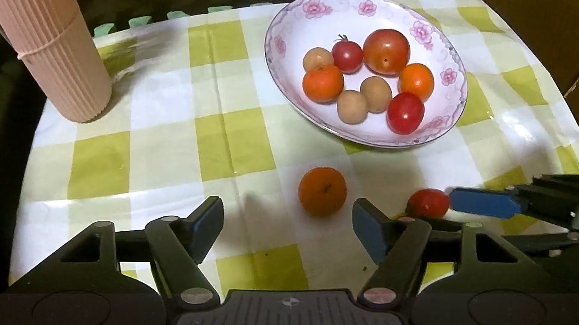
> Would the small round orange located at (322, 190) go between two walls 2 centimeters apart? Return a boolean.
False
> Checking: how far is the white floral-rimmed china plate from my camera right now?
29.6 centimeters.
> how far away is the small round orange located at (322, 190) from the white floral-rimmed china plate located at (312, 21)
17.7 centimeters.
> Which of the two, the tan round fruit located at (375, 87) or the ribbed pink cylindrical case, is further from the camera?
The tan round fruit.
